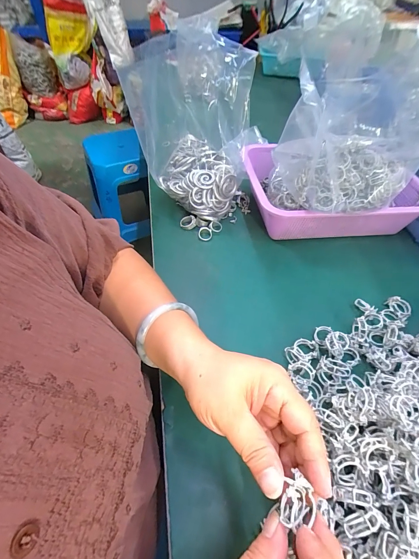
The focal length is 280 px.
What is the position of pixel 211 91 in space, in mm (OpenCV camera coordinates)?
(3, -267, 399)

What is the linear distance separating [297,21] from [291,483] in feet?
4.77

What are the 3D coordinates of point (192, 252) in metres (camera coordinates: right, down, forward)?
(-0.028, -0.045, 0.466)

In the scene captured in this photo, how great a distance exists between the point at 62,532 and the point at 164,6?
2.49 m

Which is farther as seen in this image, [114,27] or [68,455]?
[114,27]

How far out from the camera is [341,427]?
255 millimetres

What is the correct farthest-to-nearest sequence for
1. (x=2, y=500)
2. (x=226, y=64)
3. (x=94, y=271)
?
(x=226, y=64) > (x=94, y=271) > (x=2, y=500)

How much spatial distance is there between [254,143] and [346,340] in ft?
1.38

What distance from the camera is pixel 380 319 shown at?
14.86 inches

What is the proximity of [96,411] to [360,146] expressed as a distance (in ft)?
1.53

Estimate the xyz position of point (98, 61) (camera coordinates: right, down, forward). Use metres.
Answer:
(-0.802, -1.569, 2.023)

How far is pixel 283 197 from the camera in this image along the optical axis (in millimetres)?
458

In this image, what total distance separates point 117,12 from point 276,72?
1.53m

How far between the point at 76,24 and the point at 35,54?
1.268 ft

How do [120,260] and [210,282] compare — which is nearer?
[120,260]

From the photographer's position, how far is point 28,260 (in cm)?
18.1

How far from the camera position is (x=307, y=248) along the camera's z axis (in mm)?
484

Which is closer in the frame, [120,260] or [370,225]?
[120,260]

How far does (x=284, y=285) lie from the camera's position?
17.10 inches

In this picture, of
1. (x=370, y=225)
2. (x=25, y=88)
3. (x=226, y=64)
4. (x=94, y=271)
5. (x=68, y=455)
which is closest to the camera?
(x=68, y=455)

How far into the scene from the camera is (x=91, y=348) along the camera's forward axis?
0.20m

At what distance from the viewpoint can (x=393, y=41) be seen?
2.03 metres

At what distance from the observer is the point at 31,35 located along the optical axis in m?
1.97
